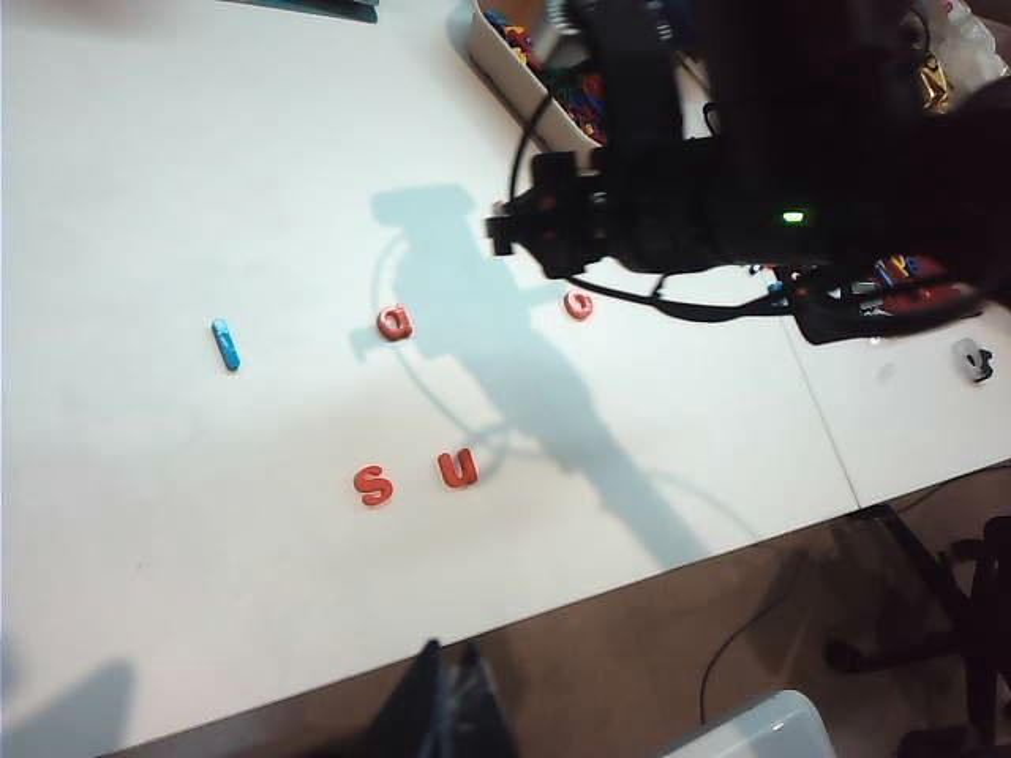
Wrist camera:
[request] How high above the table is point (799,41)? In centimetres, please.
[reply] 31.2 cm
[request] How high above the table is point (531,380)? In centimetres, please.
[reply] 0.0 cm
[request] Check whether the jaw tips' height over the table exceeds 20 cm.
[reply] yes
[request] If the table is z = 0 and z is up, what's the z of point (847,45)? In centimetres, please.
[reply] 32.1 cm
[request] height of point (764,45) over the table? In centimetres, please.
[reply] 30.3 cm
